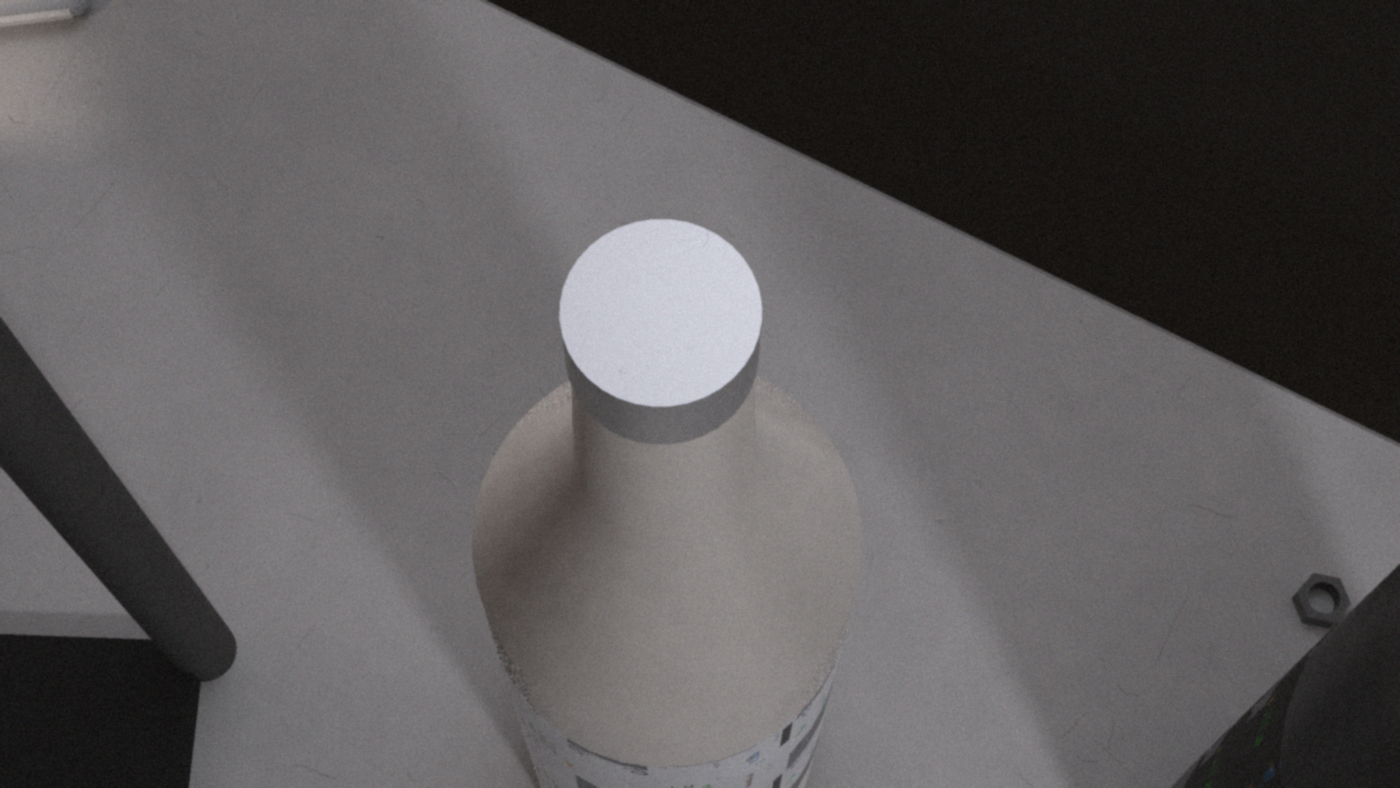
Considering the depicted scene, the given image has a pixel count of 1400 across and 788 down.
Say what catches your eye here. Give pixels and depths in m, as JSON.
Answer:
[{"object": "nut", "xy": [1332, 589], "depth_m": 0.636}]

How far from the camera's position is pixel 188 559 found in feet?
2.10

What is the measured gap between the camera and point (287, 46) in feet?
2.29

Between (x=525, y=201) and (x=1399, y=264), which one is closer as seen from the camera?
(x=525, y=201)

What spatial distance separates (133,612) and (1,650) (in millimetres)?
78

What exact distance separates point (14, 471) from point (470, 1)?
0.28 meters

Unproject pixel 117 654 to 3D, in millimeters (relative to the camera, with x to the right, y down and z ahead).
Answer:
(-156, 70, 622)

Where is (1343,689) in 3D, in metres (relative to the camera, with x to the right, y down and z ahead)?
(0.118, 0.054, 0.424)

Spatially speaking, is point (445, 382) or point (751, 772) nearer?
point (751, 772)

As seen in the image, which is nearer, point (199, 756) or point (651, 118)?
point (199, 756)

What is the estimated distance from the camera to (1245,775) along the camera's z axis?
0.50m

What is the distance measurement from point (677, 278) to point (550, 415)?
0.09 metres

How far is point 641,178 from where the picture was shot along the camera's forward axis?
2.240 feet

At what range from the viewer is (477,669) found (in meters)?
0.63

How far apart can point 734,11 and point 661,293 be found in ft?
2.82

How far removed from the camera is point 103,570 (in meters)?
0.53

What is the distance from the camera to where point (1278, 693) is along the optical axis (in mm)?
492

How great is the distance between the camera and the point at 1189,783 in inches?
22.57
